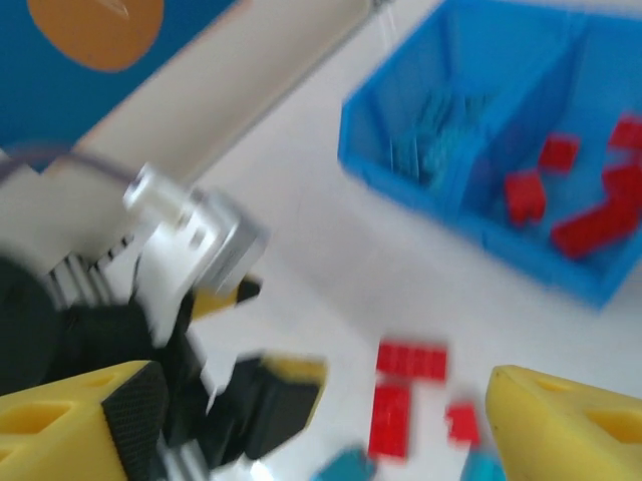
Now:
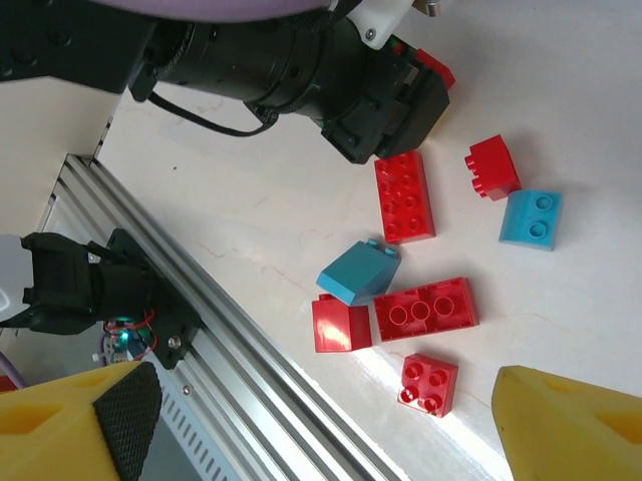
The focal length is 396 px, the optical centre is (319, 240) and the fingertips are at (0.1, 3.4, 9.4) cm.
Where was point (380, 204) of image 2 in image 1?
[371, 422]
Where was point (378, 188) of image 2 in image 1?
[373, 409]
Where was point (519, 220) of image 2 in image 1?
[477, 476]
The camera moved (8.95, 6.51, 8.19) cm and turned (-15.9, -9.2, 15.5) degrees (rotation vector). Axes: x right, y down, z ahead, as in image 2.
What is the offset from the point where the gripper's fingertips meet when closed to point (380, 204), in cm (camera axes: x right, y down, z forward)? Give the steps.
Match in image 1: (371, 422)
Lens distortion: small
With the camera's turn undone = (371, 422) rotated by (15.9, 9.2, -15.5) degrees = (462, 279)
Disparity in x = 462 − 380 = 82 px
Pixels from centre = 462 − 319 = 143 px
Depth = (focal length × move right − pixels from centre × move ahead) ÷ disparity = (396 × 8.95 − 143 × 8.19) ÷ 82 = (3544.2 − 1171.17) ÷ 82 = 2373.03 ÷ 82 = 28.9 cm
Right of the camera = (x − centre x) × depth ÷ focal length = (380 − 319) × 28.9 ÷ 396 = 4.5 cm
Down from the camera = (y − centre y) × depth ÷ focal length = (204 − 240) × 28.9 ÷ 396 = -2.6 cm
From the fingertips = (right, down, depth) − fingertips = (4.5, -2.6, 28.9) − (0.1, 3.4, 9.4) = (4.4, -6.0, 19.5) cm
Would closing now pinch that exact spot? no
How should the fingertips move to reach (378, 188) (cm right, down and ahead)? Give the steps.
Match in image 1: (373, 409)
Lens distortion: small
With the camera's turn undone = (373, 409) rotated by (15.9, 9.2, -15.5) degrees = (461, 268)
Disparity in x = 461 − 378 = 83 px
Pixels from centre = 461 − 319 = 142 px
Depth = (focal length × move right − pixels from centre × move ahead) ÷ disparity = (396 × 8.95 − 142 × 8.19) ÷ 83 = (3544.2 − 1162.98) ÷ 83 = 2381.22 ÷ 83 = 28.7 cm
Right of the camera = (x − centre x) × depth ÷ focal length = (378 − 319) × 28.7 ÷ 396 = 4.3 cm
Down from the camera = (y − centre y) × depth ÷ focal length = (188 − 240) × 28.7 ÷ 396 = -3.8 cm
From the fingertips = (right, down, depth) − fingertips = (4.3, -3.8, 28.7) − (0.1, 3.4, 9.4) = (4.2, -7.2, 19.3) cm
Would closing now pinch that exact spot? no
